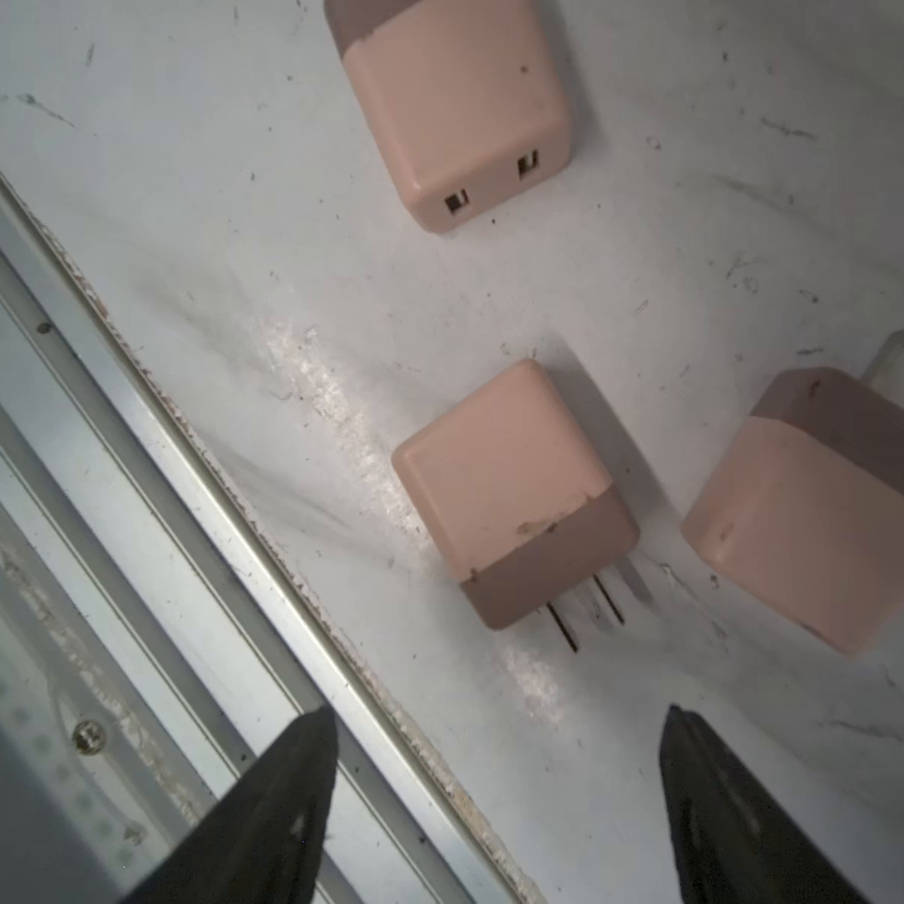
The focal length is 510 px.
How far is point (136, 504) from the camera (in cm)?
14.9
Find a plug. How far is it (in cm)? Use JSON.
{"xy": [449, 64], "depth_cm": 10.4}
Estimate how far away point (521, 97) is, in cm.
10.4
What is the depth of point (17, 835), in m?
0.16
